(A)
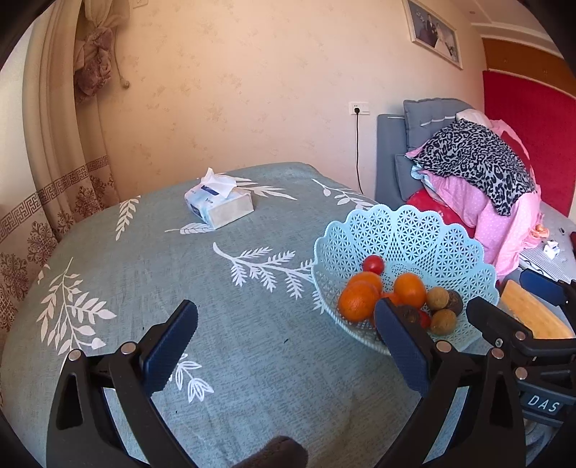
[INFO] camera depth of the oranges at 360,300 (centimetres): 17.7
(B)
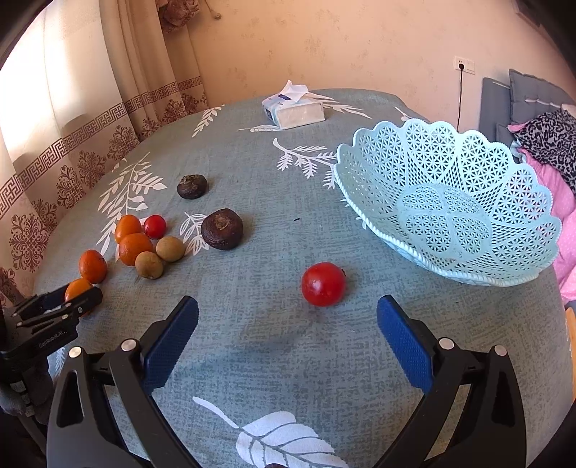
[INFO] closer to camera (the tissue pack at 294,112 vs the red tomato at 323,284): red tomato
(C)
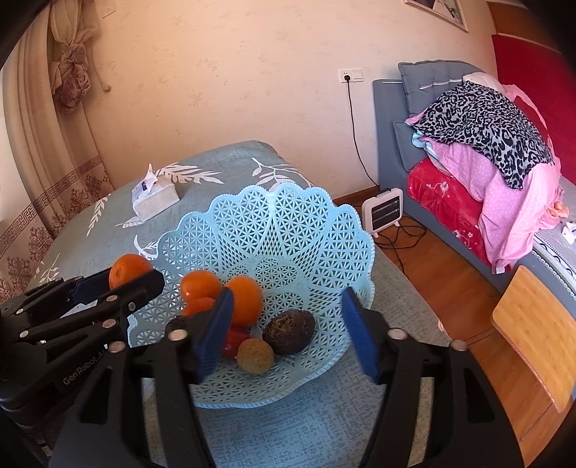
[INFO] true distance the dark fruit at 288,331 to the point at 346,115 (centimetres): 140.0
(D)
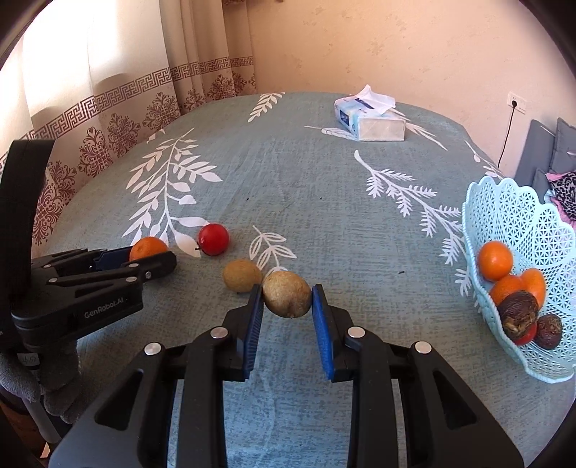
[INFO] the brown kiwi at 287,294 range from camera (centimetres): 10.8
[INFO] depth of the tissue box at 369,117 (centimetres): 29.3
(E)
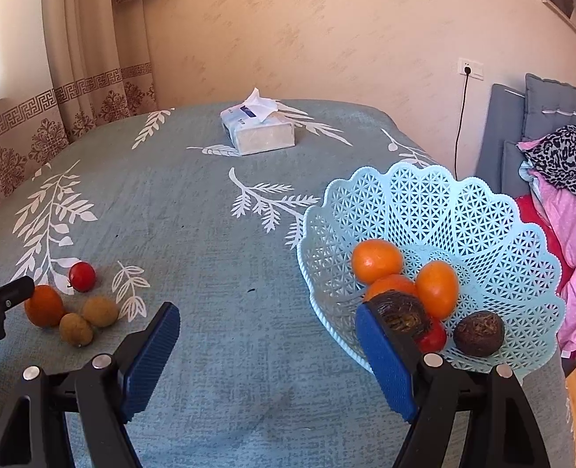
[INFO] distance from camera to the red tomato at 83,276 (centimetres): 19.2
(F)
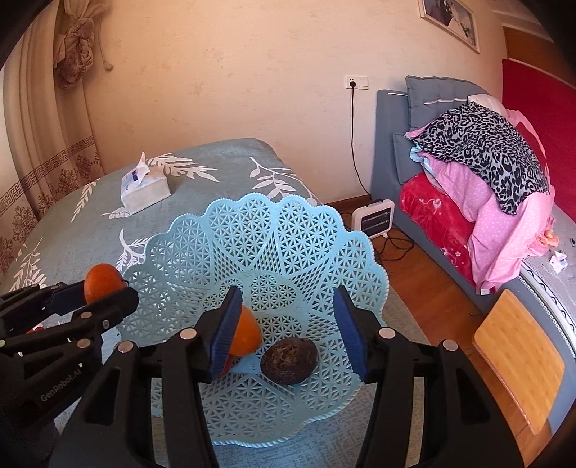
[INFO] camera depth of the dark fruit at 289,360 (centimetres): 12.6
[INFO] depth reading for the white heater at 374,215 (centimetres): 122.8
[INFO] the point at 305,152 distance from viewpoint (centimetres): 126.1
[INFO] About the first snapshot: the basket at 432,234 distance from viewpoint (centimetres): 25.6
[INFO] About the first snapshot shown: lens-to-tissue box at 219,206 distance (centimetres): 37.2
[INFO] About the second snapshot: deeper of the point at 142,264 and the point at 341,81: point at 341,81
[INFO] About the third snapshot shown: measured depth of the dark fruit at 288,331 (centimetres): 13.9
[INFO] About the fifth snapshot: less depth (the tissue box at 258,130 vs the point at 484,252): point at 484,252
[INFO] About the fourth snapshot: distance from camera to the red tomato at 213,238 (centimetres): 18.1
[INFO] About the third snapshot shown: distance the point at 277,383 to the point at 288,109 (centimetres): 126.9
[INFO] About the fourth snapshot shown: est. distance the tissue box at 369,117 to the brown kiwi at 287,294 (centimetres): 31.1
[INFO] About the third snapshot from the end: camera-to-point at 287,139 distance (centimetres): 33.3
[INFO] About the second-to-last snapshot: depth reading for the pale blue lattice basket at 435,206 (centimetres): 24.0
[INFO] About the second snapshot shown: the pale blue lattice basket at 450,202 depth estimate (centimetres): 17.5
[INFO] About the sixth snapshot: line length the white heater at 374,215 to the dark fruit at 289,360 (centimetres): 123.7
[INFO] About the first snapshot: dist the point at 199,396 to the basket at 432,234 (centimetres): 33.3
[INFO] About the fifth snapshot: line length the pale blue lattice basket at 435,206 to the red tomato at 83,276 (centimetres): 34.0
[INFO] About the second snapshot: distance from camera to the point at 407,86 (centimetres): 87.2
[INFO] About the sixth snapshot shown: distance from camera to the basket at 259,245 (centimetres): 22.9
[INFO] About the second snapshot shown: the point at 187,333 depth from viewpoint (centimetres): 9.4
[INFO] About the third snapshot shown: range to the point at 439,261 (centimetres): 101.4
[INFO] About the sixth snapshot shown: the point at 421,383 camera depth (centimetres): 11.8
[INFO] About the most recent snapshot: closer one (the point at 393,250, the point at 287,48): point at 287,48
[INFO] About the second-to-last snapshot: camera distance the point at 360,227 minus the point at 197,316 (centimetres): 4.8
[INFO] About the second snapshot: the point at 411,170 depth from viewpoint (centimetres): 21.1
